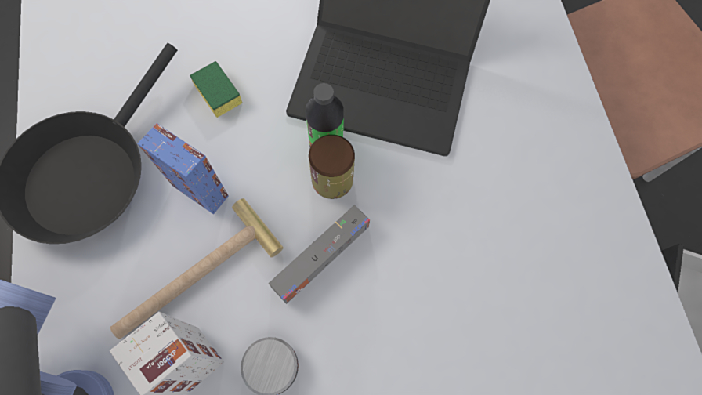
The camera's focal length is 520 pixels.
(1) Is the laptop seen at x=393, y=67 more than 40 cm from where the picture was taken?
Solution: yes
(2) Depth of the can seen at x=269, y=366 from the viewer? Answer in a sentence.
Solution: The distance from the camera to the can seen at x=269, y=366 is 77.5 cm.
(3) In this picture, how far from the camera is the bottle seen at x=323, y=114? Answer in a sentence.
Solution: The camera is separated from the bottle seen at x=323, y=114 by 79.6 cm.
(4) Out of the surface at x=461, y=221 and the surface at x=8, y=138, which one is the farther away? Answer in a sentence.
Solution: Checking the surface at x=461, y=221 against the surface at x=8, y=138, the farther from the camera turns out to be the surface at x=8, y=138.
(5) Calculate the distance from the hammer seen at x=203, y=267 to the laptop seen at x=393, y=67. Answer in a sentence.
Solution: Taking depth into account, the hammer seen at x=203, y=267 and the laptop seen at x=393, y=67 are 50.7 cm apart.
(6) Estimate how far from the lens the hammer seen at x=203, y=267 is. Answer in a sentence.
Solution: The distance between the lens and the hammer seen at x=203, y=267 is 83.4 cm.
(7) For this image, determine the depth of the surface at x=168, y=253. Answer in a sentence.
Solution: The surface at x=168, y=253 sits 86.6 cm from the camera.
